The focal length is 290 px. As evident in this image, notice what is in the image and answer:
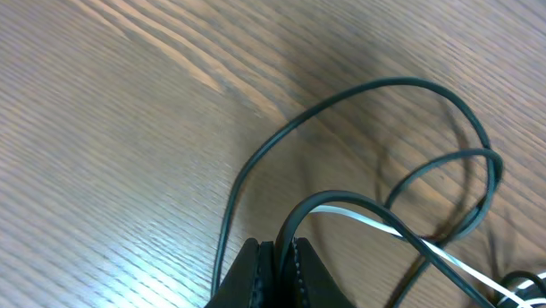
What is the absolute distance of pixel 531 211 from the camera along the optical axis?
21.7cm

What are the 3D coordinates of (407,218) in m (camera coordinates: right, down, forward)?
(0.096, 0.046, 0.205)

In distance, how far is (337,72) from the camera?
0.716ft

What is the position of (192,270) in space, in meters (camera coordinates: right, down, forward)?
(-0.051, 0.074, 0.184)

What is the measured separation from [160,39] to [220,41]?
0.042 meters

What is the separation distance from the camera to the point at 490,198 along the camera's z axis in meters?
0.214

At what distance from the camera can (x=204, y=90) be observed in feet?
0.672

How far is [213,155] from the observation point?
0.198 metres

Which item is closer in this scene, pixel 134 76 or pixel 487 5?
pixel 134 76

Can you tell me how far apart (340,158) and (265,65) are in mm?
87

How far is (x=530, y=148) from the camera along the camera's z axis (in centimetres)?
22.6

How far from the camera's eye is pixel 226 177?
19.6 centimetres

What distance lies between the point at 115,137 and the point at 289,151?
0.116 meters

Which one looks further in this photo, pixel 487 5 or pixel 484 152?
pixel 487 5

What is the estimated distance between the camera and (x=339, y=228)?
0.199m

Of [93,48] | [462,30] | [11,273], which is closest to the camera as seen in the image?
[11,273]

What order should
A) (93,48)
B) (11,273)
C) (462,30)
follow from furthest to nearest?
1. (462,30)
2. (93,48)
3. (11,273)

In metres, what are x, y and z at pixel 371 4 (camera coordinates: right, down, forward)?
(0.080, -0.121, 0.231)

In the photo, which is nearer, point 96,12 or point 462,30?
point 96,12

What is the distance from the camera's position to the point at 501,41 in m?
0.240

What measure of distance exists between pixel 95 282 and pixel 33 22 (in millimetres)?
179

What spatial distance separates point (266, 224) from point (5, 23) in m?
0.223

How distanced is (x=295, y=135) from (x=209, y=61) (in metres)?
0.082
